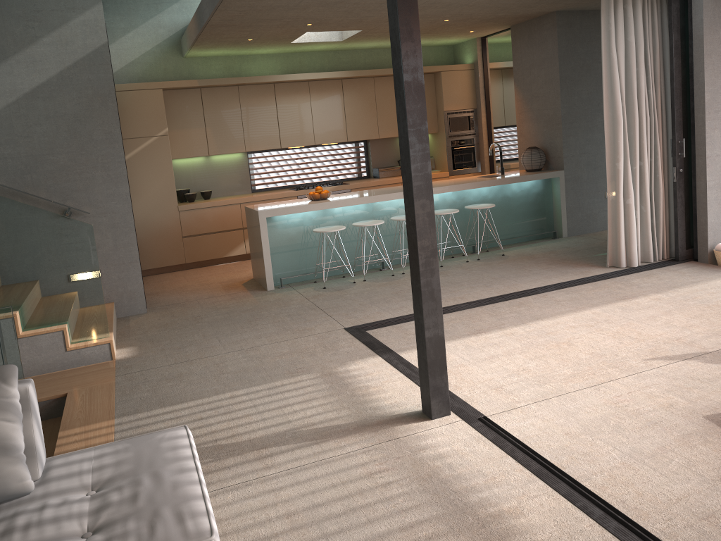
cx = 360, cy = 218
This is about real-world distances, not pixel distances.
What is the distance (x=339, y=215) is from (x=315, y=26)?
228 cm

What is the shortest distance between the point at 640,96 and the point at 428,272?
13.5ft

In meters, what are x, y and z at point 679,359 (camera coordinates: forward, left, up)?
(4.06, -2.08, -0.92)

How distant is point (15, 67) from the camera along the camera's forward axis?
587 cm

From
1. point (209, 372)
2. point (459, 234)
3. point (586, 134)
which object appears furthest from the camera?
point (586, 134)

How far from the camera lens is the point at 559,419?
134 inches

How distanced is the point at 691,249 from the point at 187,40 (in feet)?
21.5

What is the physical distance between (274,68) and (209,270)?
10.6ft

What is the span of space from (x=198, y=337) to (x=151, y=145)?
3715 millimetres

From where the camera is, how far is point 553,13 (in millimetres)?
8021

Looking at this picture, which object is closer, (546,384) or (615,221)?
(546,384)

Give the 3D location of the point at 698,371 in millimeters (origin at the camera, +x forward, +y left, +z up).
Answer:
(3852, -2090, -949)

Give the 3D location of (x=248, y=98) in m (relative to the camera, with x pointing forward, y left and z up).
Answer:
(8.92, 1.61, 1.71)

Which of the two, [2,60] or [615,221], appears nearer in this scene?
[2,60]

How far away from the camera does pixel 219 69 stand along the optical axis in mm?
9119

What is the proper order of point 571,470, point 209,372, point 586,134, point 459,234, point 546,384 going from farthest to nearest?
point 586,134 → point 459,234 → point 209,372 → point 546,384 → point 571,470

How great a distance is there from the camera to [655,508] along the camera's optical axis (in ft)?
8.48

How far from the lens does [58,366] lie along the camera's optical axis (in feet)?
16.2

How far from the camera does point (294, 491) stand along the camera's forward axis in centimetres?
293

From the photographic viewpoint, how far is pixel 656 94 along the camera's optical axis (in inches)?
253

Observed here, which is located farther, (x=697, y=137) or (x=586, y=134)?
(x=586, y=134)

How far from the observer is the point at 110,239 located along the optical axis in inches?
248

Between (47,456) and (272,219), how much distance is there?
3635 millimetres
